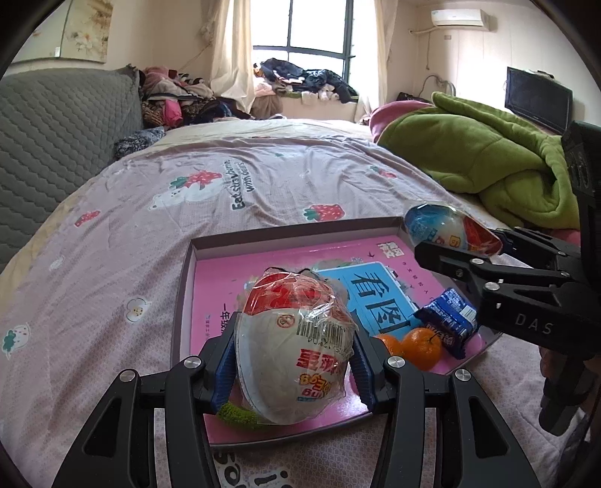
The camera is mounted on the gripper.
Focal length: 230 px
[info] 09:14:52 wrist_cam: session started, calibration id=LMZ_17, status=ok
How far is the surface at x=178, y=324 from me, looking through this camera? Give it in centimetres. Number only.
Answer:
17.3
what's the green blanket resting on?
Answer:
the green blanket is piled on top of the bed.
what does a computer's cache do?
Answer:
it keeps recently or often used data close at hand so it can be fetched faster.
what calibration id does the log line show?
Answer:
it's LMZ_17
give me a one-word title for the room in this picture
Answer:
bedroom
Which sits closer to the camera, the surface at x=289, y=191 or the shallow pink-lined cardboard tray at x=188, y=300, in this frame?
Answer:
shallow pink-lined cardboard tray at x=188, y=300
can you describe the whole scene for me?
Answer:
a robot gripper is holding a shiny plastic-wrapped package over a shallow box with a pink inside, set on a bed with strawberry-print bedding. another black gripper on the right holds a colorful wrapped item. behind them are piles of clothes, a bright window, a dark screen and a wall-mounted air conditioner.
Give the depth of the surface at x=314, y=438 relative to the camera. Give it in centimetres. Number only.
Answer:
12.6
